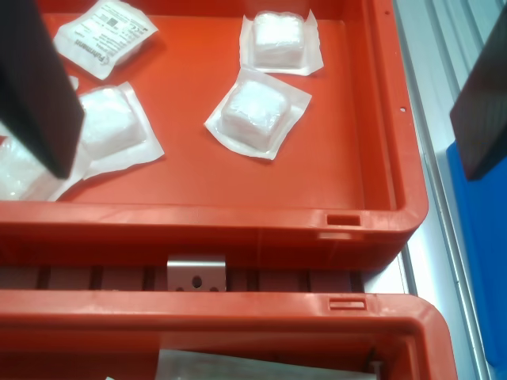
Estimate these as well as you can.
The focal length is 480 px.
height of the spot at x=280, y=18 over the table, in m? Its height is 0.030 metres.
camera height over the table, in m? It's 0.359 metres up.
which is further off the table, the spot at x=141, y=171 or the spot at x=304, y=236 It's the spot at x=304, y=236.
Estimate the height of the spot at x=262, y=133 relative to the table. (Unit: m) It's 0.024 metres up.
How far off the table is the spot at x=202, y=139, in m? Its height is 0.000 metres.
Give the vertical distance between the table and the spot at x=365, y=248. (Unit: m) It's 0.051 metres up.
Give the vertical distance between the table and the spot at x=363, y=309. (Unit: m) Its height is 0.082 metres.
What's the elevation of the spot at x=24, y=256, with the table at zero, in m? It's 0.021 metres up.
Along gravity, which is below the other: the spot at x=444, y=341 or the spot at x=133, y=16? The spot at x=133, y=16 is lower.
